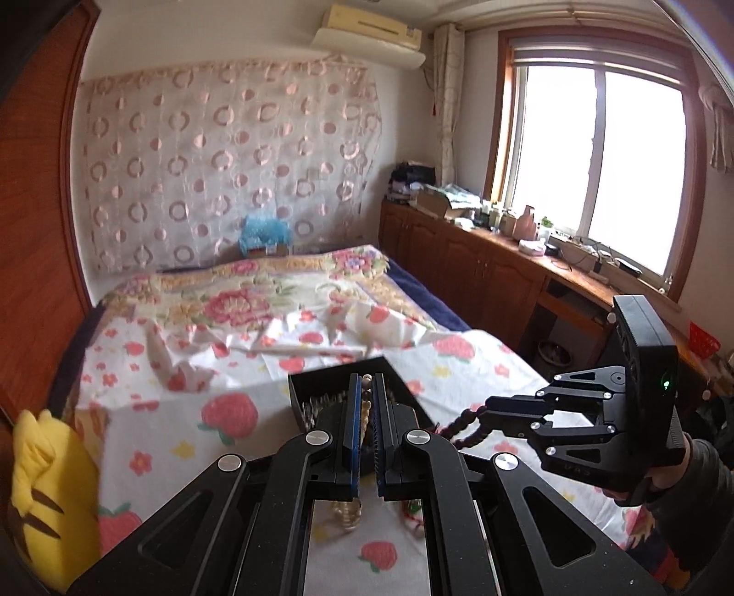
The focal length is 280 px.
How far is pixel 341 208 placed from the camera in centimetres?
209.7

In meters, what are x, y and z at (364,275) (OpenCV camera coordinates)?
(-0.012, -0.177, 1.382)

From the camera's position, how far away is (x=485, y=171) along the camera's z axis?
5.777 ft

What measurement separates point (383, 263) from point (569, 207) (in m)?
1.290

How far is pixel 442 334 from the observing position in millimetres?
739

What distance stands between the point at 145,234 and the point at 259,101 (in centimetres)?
120.7

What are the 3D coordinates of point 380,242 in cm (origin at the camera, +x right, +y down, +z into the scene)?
(12.6, -60.4, 240.3)

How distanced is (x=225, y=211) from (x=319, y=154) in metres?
0.790

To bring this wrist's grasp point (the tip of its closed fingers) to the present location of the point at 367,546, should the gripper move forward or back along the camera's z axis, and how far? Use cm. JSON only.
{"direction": "forward", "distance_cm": 6.8}

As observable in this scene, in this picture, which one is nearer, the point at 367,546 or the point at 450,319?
the point at 367,546

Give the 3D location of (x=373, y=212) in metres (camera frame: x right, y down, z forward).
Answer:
(0.060, -0.840, 2.275)

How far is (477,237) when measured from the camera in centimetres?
150.2

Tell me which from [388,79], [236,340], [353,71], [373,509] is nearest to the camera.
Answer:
[373,509]

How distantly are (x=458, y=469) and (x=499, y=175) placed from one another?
216.6 centimetres

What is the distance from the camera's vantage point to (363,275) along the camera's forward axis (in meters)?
1.382

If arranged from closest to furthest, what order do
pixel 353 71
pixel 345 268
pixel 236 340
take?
pixel 236 340, pixel 345 268, pixel 353 71

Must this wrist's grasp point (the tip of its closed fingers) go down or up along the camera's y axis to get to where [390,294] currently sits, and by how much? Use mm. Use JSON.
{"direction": "up", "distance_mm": 113}

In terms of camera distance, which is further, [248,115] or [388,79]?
[388,79]

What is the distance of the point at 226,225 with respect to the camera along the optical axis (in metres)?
1.779

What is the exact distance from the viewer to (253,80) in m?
1.310

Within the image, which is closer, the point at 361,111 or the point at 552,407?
the point at 552,407

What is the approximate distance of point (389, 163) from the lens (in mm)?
2108

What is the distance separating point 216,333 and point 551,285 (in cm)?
145.5

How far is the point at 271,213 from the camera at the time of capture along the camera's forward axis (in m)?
1.916

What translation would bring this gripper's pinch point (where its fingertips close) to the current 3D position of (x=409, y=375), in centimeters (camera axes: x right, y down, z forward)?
(6.6, 6.2, 28.7)

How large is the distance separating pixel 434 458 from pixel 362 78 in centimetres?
238.0

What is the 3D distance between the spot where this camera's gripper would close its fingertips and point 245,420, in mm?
255
